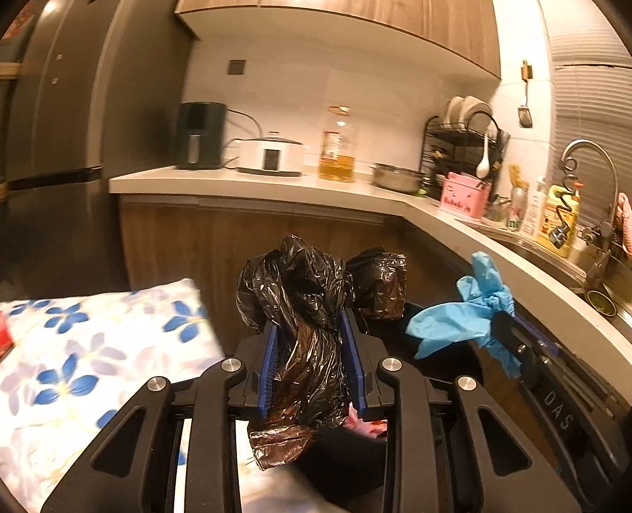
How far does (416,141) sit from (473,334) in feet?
4.497

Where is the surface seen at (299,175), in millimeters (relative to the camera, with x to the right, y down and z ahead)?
(-66, -339, 1015)

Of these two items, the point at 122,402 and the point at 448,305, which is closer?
the point at 448,305

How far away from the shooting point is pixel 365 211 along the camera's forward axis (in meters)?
0.774

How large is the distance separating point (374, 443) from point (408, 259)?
65.7cm

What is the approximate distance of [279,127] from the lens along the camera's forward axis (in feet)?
3.702

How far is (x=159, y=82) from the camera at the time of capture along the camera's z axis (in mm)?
726

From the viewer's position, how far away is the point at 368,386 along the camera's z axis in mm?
70

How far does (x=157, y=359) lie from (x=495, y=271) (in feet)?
1.224

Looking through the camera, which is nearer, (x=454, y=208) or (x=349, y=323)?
(x=349, y=323)

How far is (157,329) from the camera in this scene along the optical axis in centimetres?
31.5

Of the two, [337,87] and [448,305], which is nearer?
[448,305]

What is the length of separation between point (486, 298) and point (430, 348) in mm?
55

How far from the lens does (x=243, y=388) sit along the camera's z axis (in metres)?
0.070

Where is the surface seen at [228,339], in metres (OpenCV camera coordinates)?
(-0.344, 0.329, 0.921)

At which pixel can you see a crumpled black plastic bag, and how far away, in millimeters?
(308,307), 113 millimeters

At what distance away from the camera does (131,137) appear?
0.672m

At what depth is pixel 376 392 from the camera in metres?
0.067
